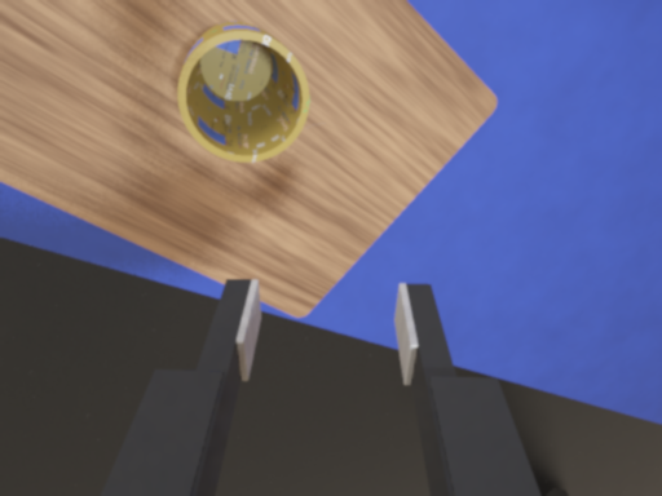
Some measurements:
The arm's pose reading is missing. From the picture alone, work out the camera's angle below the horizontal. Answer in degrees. 54 deg
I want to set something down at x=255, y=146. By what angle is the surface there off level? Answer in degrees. 88 deg
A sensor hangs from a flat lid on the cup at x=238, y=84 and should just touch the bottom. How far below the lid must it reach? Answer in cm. 9cm
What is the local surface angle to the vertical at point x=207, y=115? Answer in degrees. 5 deg
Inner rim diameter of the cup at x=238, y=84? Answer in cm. 7cm
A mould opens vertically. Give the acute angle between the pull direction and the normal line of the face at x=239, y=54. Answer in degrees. 0 deg
